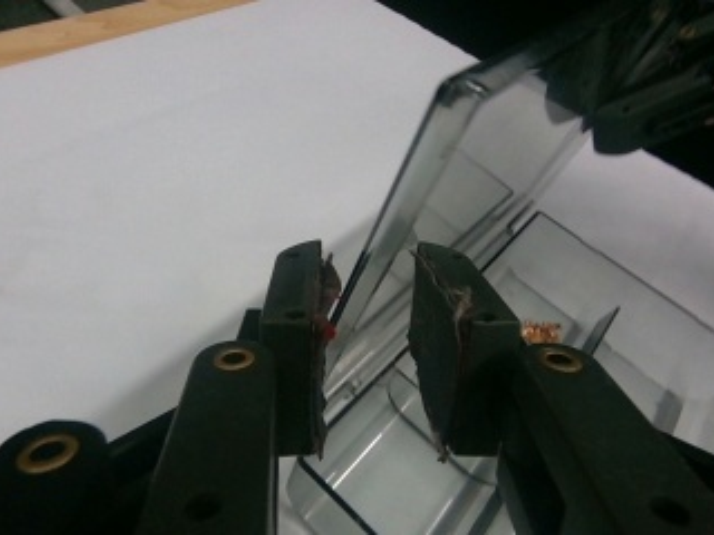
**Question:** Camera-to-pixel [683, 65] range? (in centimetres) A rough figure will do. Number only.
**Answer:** 20

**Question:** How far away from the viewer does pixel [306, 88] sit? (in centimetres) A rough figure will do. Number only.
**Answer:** 36

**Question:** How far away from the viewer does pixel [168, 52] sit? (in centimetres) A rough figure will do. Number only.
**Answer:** 35

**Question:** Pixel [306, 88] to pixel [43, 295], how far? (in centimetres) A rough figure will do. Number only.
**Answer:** 24

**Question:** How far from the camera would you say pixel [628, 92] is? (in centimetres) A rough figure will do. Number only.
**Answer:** 20

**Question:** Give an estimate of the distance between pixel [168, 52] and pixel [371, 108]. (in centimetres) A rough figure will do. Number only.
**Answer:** 16

